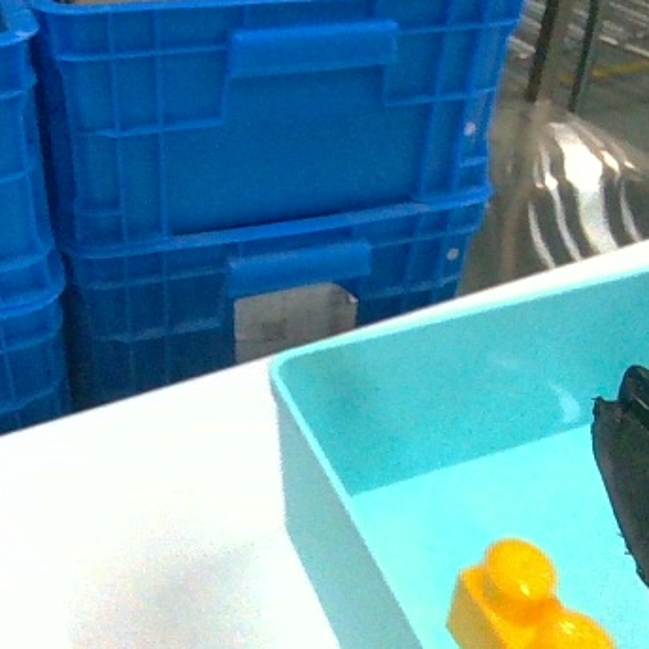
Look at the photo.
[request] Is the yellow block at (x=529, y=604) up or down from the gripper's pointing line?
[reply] You'd move down.
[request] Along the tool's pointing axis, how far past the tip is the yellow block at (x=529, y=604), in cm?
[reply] 9.3 centimetres or so.
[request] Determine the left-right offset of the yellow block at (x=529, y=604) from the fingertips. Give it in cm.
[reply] My estimate is 10.0 centimetres right.
